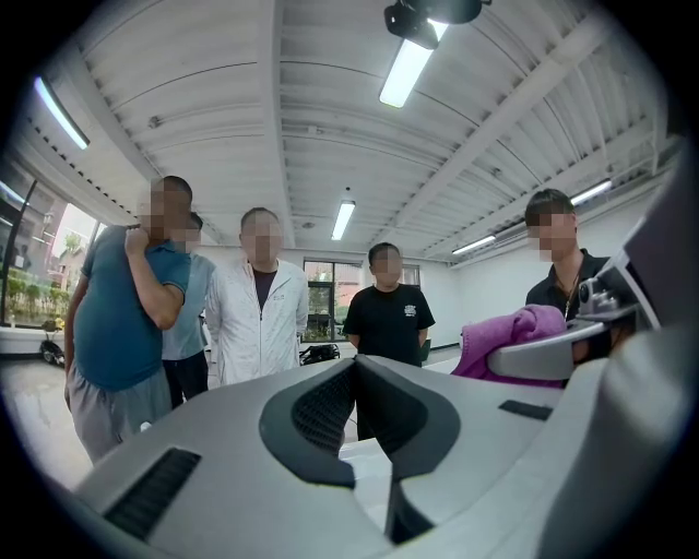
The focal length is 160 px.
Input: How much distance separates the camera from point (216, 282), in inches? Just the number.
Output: 23.2
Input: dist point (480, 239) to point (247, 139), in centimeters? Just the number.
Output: 398.1
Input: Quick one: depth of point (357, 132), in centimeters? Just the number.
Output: 124.0
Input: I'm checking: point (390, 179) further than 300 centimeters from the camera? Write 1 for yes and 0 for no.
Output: 0
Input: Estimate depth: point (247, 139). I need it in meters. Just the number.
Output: 1.162
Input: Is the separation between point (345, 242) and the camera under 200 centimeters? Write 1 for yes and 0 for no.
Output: 0
